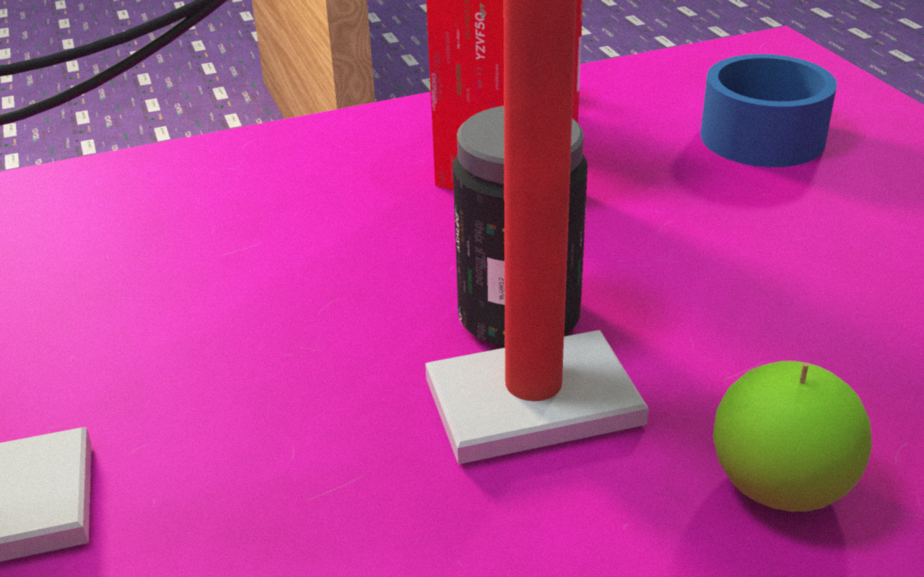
The range from the camera to the surface at (110, 190) is 75.8 cm.
The surface at (593, 422) lies at roughly 52.9 cm from the camera.
The camera sees the surface at (454, 414) at a depth of 53.1 cm.
The surface at (621, 389) is at a depth of 54.4 cm.
